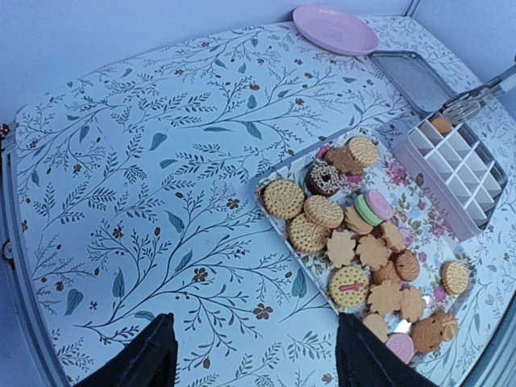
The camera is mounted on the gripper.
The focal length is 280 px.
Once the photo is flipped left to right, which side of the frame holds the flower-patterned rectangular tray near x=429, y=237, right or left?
left
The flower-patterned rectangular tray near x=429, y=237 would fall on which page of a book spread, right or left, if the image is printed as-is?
right
